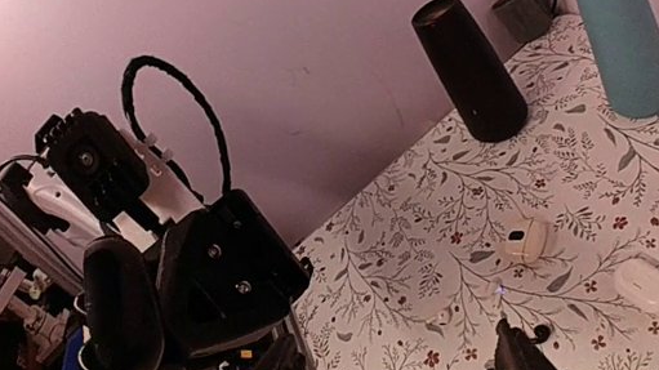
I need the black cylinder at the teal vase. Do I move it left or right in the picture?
Right
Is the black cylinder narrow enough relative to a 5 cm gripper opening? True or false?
False
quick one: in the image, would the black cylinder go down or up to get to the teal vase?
Up
